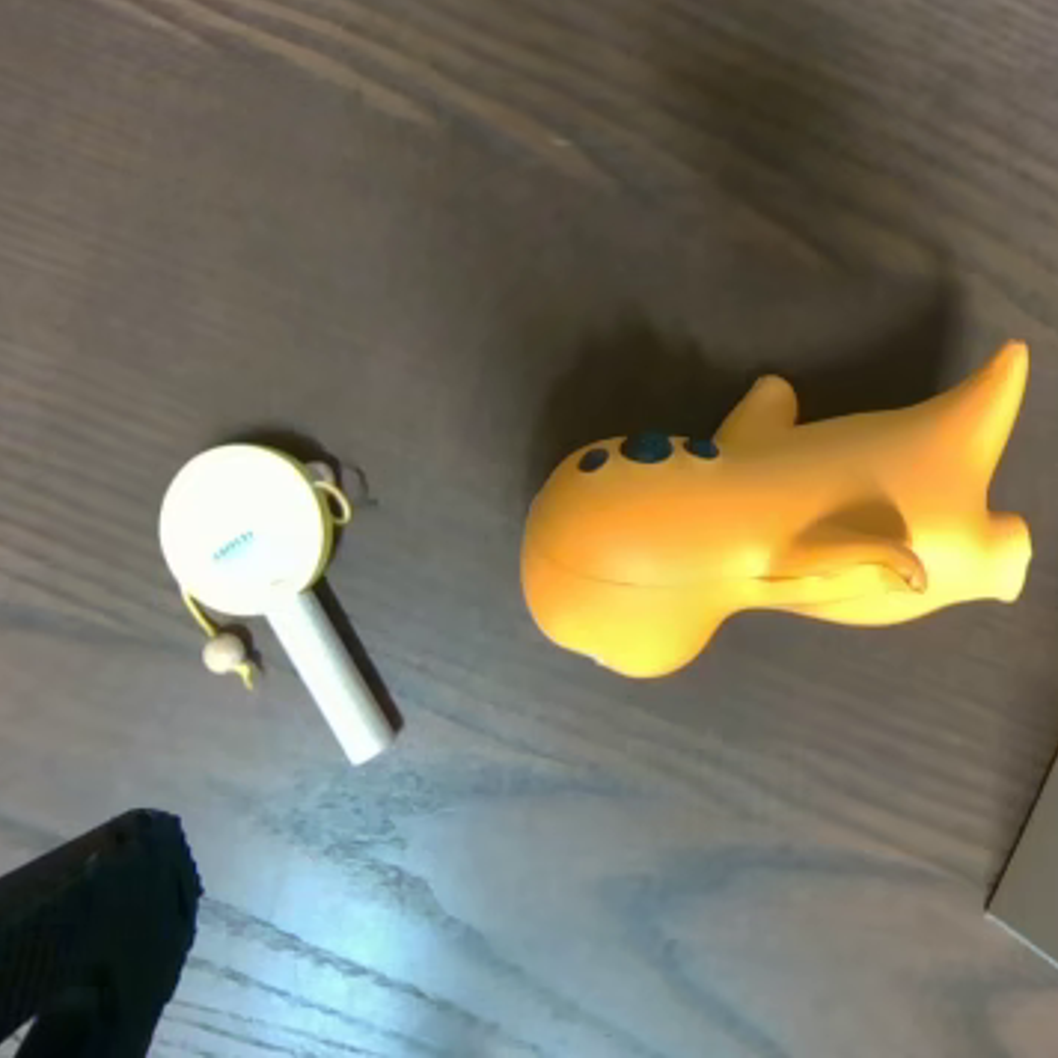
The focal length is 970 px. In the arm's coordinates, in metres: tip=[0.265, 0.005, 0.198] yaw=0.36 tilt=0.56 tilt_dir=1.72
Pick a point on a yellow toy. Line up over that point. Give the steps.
Yellow toy: pixel (821, 521)
Going straight down, the gripper lands at: (545, 689)
Error right in the image ~ 0.067 m
Error up in the image ~ 0.048 m
Image right, in the arm's axes = (cos(yaw), sin(yaw)) = (cos(0.36), sin(0.36)) = (0.936, 0.352)
Image up, in the arm's axes = (-sin(yaw), cos(yaw)) = (-0.352, 0.936)
Move = error right * image right + error up * image up = 0.067 * (0.936, 0.352) + 0.048 * (-0.352, 0.936) = (0.046, 0.069) m
Target = tip + move = (0.265, 0.005) + (0.046, 0.069) = (0.311, 0.074) m
Length of the move = sqrt(0.046**2 + 0.069**2) = 0.083 m
Lined up before moving (within 0.02 m)? 0.083 >= 0.02, so no
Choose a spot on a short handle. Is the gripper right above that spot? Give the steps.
Short handle: pixel (301, 622)
Going straight down, the gripper lands at: (545, 689)
Error right in the image ~ -0.072 m
Error up in the image ~ 0.021 m
Image right, in the arm's axes = (cos(yaw), sin(yaw)) = (cos(0.36), sin(0.36)) = (0.936, 0.352)
Image up, in the arm's axes = (-sin(yaw), cos(yaw)) = (-0.352, 0.936)
Move = error right * image right + error up * image up = -0.072 * (0.936, 0.352) + 0.021 * (-0.352, 0.936) = (-0.075, -0.006) m
Target = tip + move = (0.265, 0.005) + (-0.075, -0.006) = (0.190, -0.001) m
Length of the move = sqrt((-0.075)**2 + (-0.006)**2) = 0.075 m
Lined up (within 0.02 m)? 0.075 >= 0.02, so no
